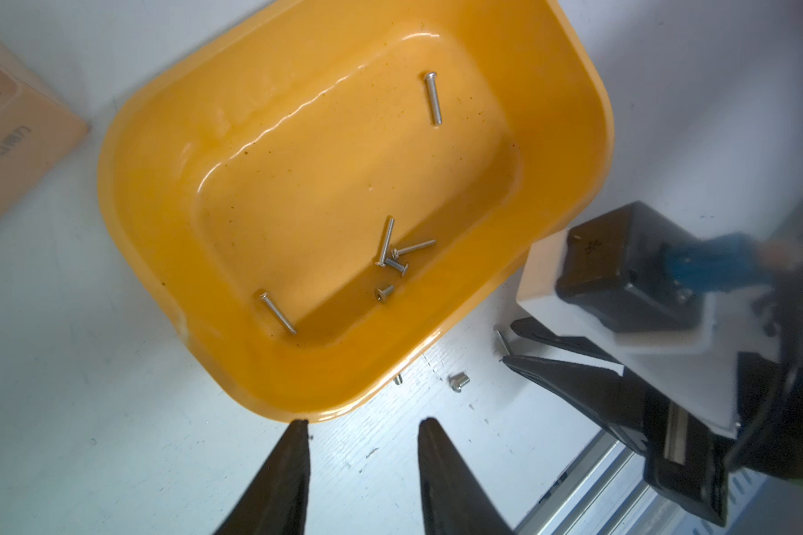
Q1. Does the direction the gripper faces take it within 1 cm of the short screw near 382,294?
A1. No.

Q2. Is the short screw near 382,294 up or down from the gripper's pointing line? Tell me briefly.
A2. Move the gripper down.

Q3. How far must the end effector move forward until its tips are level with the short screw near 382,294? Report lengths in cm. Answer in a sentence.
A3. The approach depth from the fingertips to the short screw near 382,294 is about 10.9 cm.

